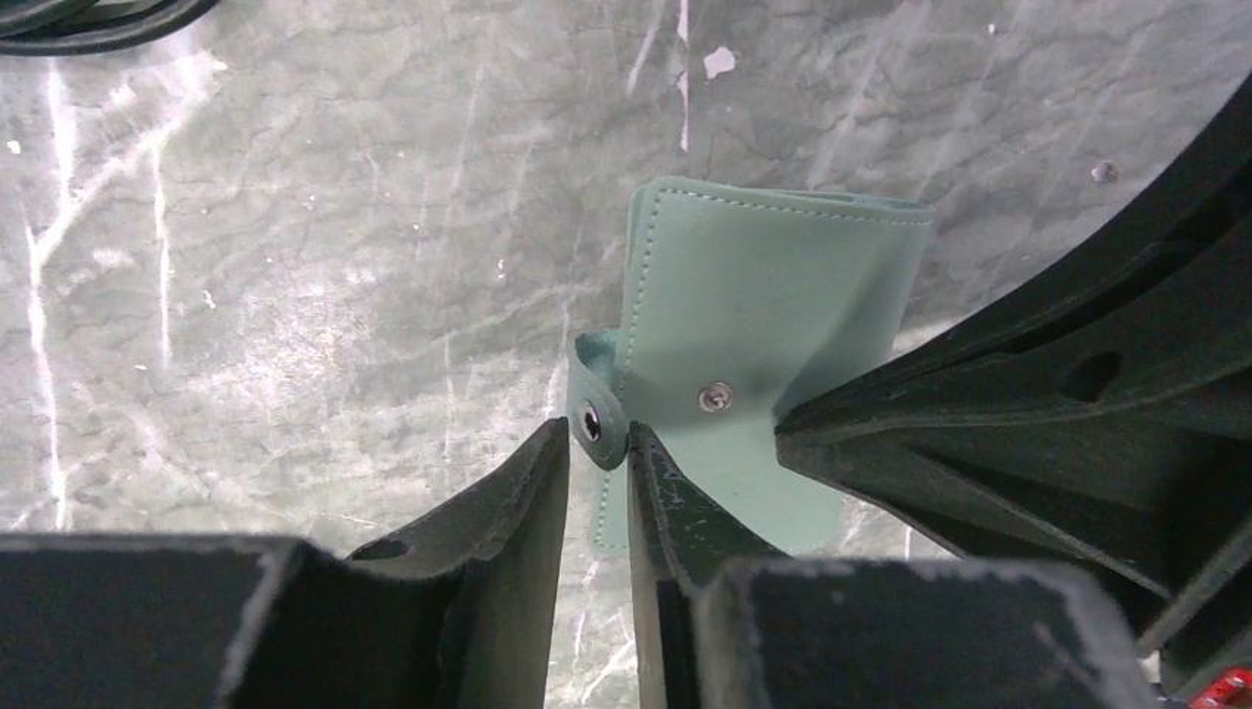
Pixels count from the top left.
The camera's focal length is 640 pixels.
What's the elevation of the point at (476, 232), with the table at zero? The point at (476, 232) is 0 millimetres above the table.
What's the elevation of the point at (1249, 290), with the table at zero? Measured up from the table, the point at (1249, 290) is at 101 millimetres.
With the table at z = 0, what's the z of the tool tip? The fingertips are 38 millimetres off the table.
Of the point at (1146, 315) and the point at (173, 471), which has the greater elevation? Of the point at (1146, 315) and the point at (173, 471), the point at (1146, 315) is higher.
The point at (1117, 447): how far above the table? Measured up from the table, the point at (1117, 447) is at 85 millimetres.
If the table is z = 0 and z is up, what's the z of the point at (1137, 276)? Relative to the table, the height of the point at (1137, 276) is 78 millimetres.
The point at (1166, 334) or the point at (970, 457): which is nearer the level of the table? The one that's lower is the point at (970, 457).
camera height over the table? The lens's height over the table is 164 millimetres.
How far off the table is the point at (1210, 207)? The point at (1210, 207) is 81 millimetres above the table.
